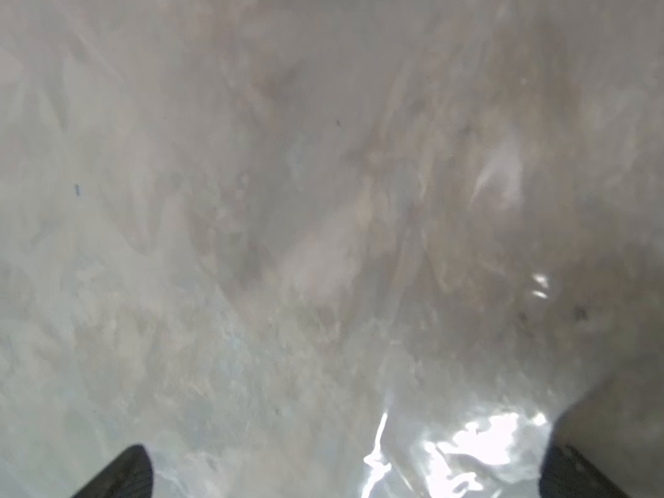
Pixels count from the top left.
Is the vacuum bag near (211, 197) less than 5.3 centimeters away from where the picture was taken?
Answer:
No
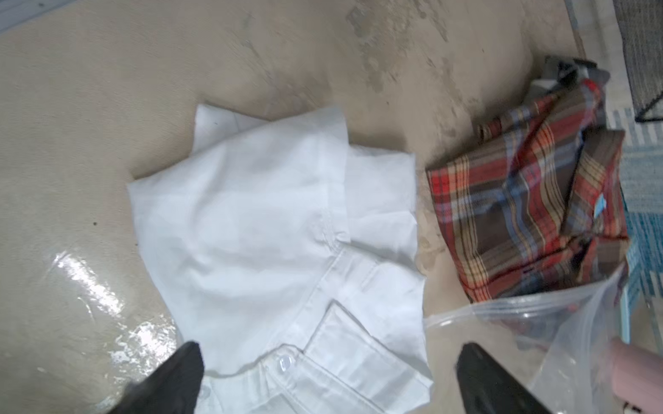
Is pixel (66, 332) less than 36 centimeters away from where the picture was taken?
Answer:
Yes
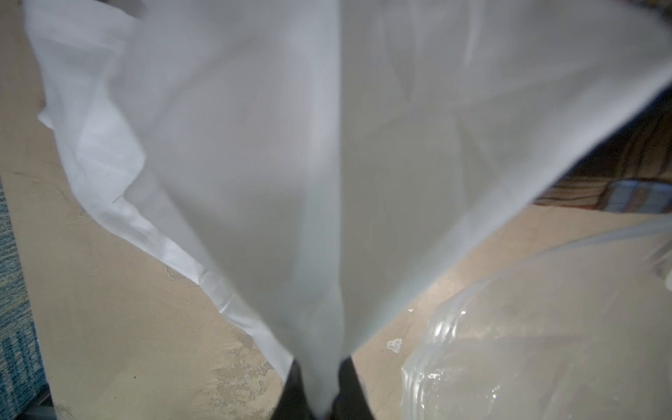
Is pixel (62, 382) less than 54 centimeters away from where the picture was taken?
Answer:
Yes
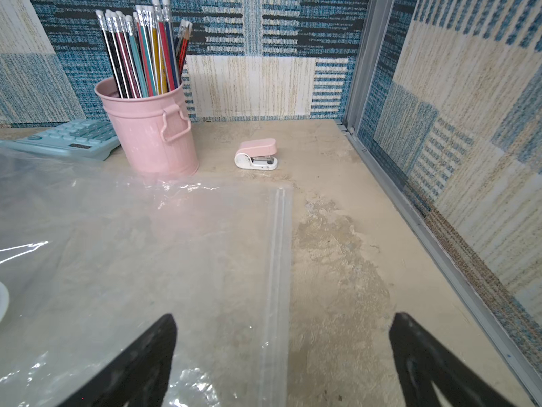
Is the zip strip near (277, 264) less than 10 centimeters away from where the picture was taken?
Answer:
No
